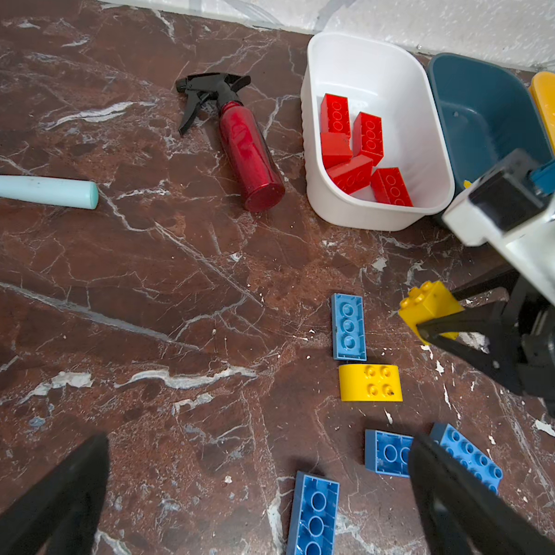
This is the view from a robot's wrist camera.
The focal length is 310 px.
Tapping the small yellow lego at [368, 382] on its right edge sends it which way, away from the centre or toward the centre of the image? toward the centre
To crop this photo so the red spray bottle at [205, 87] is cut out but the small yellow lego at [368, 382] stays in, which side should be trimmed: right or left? left
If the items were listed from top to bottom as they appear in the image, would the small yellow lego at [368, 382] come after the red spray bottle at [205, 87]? yes
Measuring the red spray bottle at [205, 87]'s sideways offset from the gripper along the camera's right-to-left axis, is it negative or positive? positive
